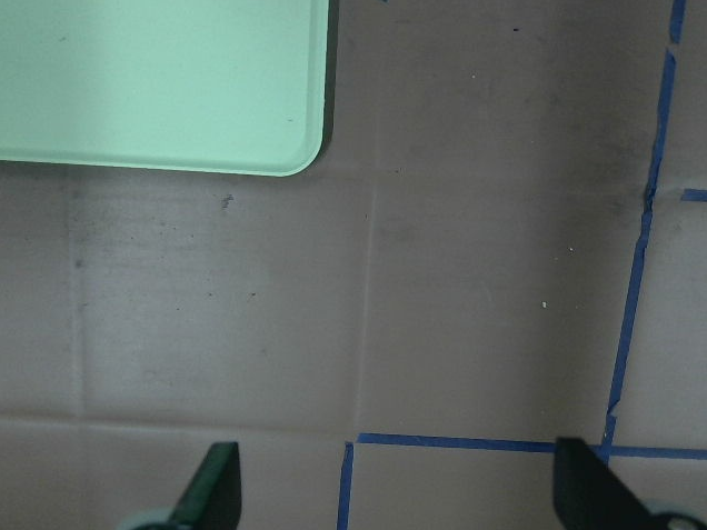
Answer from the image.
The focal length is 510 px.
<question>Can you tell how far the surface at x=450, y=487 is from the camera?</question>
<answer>18.9 inches</answer>
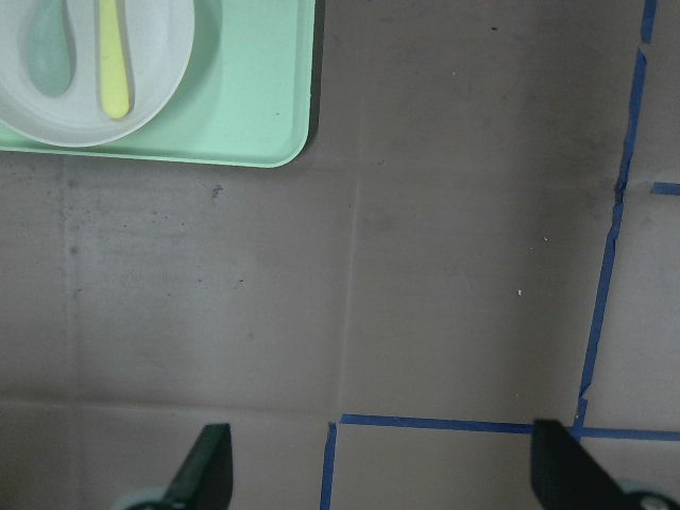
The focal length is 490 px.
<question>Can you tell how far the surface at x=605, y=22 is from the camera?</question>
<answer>16.1 inches</answer>
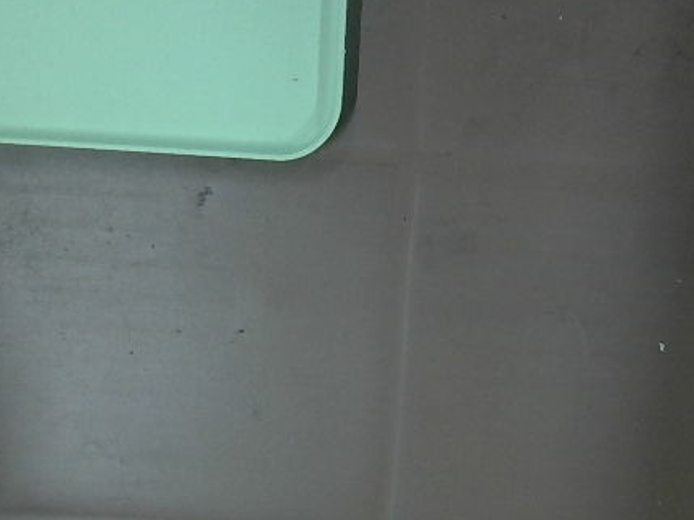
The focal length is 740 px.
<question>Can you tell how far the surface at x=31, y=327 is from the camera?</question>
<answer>17.9 inches</answer>
